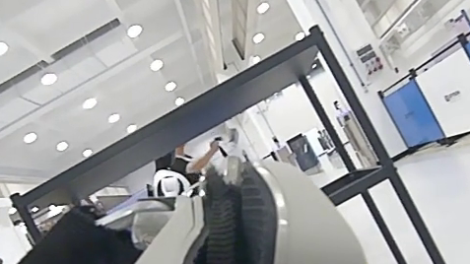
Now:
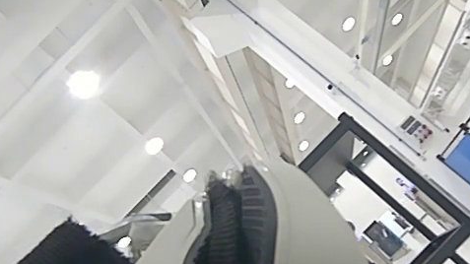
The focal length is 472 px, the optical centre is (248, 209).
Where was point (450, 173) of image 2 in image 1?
[384, 112]
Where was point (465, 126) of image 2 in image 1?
[414, 72]
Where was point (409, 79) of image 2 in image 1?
[380, 5]
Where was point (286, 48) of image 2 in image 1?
out of view
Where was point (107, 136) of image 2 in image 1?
out of view
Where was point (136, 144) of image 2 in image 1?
out of view
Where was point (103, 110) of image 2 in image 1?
out of view
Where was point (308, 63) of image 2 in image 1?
out of view
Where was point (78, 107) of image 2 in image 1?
out of view
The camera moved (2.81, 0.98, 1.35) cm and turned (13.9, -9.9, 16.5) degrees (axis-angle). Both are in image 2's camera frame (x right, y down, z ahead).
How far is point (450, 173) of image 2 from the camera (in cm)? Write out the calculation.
In image 1: (384, 112)
Lens distortion: small
With the camera's turn undone = (384, 112) rotated by (-13.9, 9.9, -16.5) degrees = (453, 177)
Disparity in y = 177 - 173 = 4 px, too small to triangulate
Depth by eye ~ 473.2 cm
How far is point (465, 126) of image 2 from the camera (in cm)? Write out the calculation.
In image 1: (414, 72)
Lens distortion: small
With the camera's turn undone = (414, 72) rotated by (-13.9, 9.9, -16.5) degrees = (468, 130)
Disparity in y = 130 - 126 = 4 px, too small to triangulate
Depth by eye ~ 467.0 cm
